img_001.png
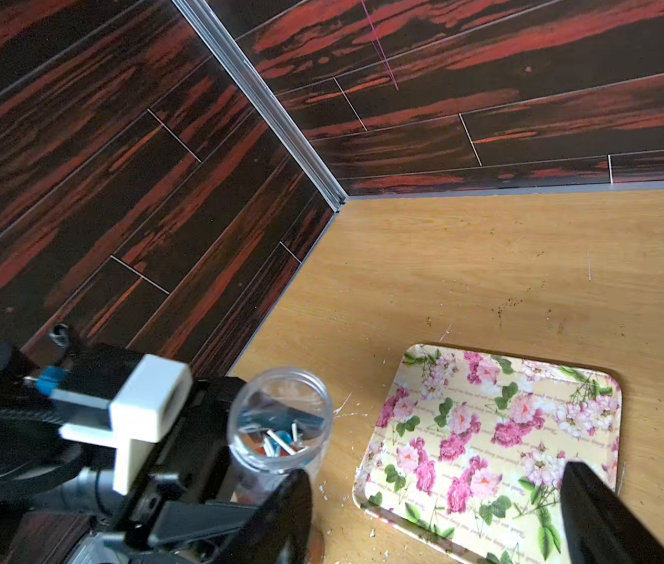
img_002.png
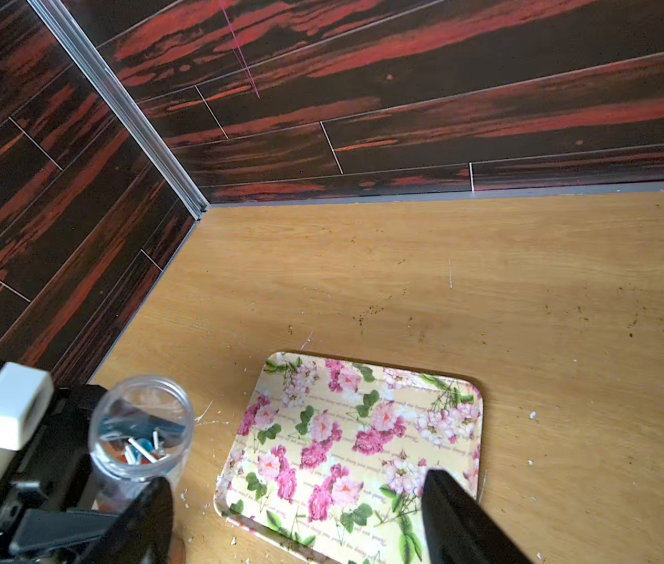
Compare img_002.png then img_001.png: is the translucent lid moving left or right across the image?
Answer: Right.
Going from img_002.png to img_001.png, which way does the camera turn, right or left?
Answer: Left.
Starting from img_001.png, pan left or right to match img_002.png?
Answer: Right.
